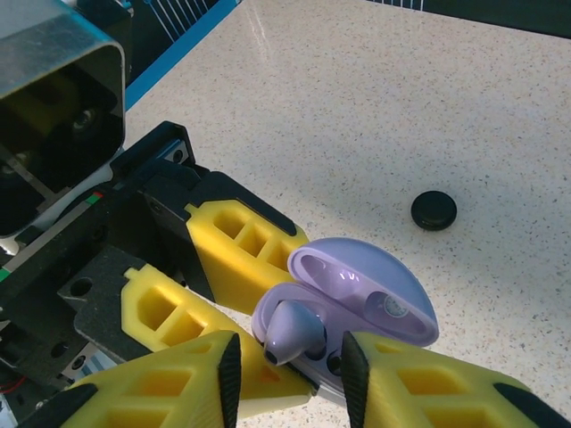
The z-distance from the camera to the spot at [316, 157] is 50 cm.
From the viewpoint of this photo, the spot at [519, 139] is 43 cm away.
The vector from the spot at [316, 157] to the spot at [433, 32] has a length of 29 cm.
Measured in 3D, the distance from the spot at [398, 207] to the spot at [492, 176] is 12 cm.
